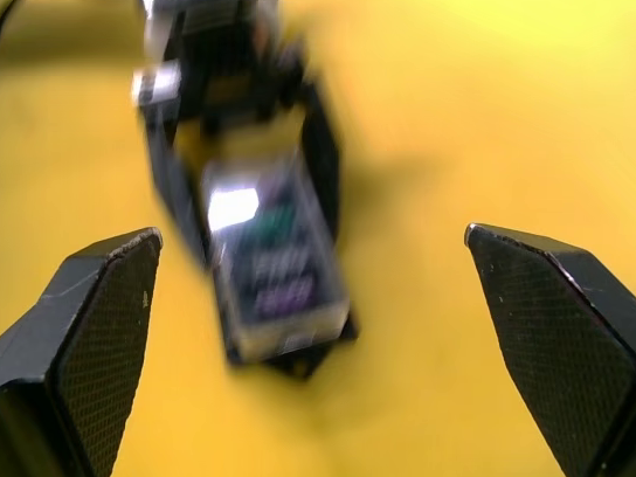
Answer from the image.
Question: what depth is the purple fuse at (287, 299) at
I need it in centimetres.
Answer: 15 centimetres

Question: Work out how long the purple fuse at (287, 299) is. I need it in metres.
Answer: 0.02 metres

